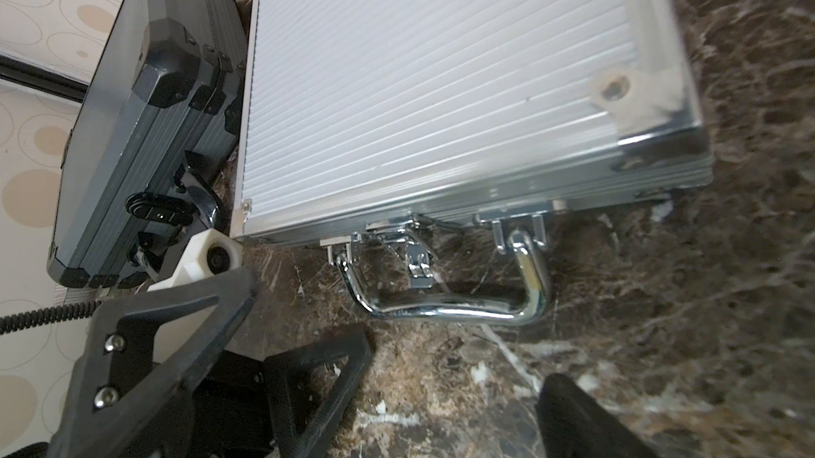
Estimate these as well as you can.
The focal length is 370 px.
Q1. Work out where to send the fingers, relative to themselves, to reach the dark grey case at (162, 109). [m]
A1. left: 0.169 metres, then up: 0.007 metres, then forward: 0.232 metres

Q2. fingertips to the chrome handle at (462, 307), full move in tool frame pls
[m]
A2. right: 0.043 metres, then down: 0.030 metres, then forward: 0.061 metres

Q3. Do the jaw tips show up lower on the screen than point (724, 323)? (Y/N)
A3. Y

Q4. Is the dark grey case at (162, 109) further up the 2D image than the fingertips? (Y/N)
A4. Y

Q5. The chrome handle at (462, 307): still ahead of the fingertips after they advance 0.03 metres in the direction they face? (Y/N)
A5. Y

